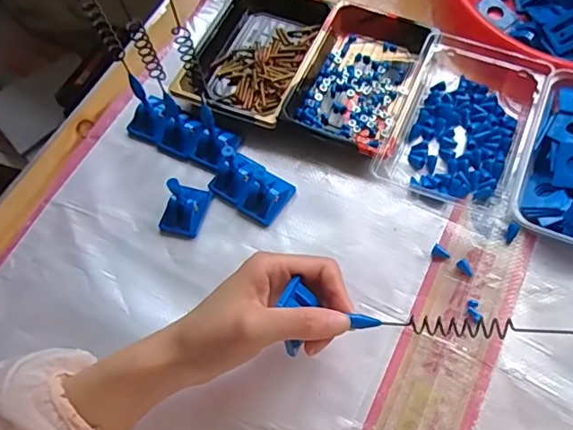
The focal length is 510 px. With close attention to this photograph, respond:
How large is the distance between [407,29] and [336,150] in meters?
0.16

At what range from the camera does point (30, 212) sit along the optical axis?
1.586ft

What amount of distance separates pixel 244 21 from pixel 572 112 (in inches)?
13.34

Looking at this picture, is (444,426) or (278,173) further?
(278,173)

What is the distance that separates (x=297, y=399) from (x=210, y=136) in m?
0.24

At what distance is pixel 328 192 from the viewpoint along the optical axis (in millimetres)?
457

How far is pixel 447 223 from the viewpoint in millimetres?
430

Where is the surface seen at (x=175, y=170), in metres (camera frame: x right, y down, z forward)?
(-0.098, -0.039, 0.490)

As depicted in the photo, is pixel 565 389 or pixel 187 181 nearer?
pixel 565 389

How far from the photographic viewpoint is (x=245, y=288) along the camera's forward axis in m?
0.33

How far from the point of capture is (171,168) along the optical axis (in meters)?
0.49

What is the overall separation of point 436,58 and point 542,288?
25.5cm

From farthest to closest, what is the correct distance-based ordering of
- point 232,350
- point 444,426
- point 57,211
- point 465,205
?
point 57,211 > point 465,205 > point 444,426 > point 232,350

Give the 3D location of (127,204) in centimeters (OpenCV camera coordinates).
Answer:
(-13.6, -0.8, 47.6)

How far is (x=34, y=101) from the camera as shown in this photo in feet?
3.84

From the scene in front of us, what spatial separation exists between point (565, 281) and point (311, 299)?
222 millimetres

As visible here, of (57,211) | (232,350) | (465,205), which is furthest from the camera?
(57,211)

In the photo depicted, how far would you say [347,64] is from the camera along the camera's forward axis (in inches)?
20.40

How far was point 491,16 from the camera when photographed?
52.8cm

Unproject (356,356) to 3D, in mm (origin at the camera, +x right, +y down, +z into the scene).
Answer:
(56, 110, 388)

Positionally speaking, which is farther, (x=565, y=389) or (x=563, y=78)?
(x=563, y=78)

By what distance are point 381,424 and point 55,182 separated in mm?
354

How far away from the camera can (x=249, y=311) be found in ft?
1.01
